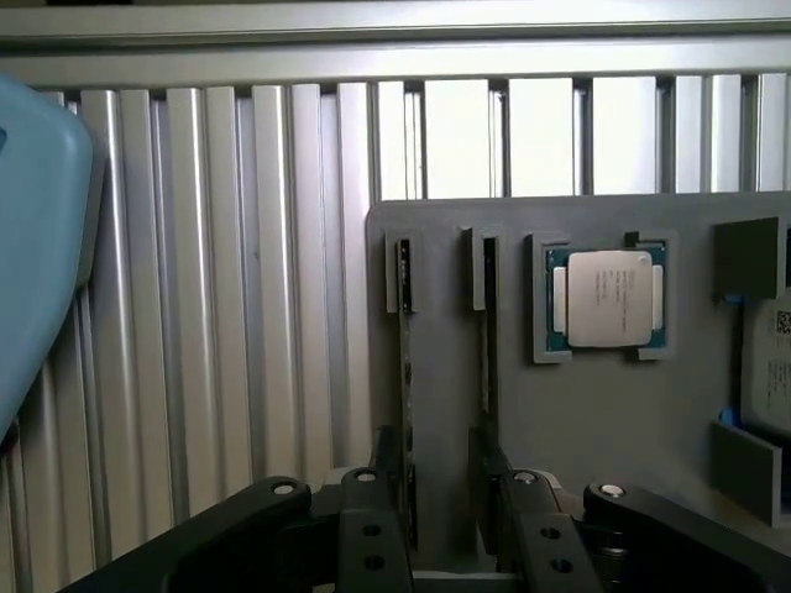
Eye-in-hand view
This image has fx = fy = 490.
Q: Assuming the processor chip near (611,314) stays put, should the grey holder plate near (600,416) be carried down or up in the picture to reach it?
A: up
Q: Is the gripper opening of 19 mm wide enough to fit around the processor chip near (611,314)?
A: no
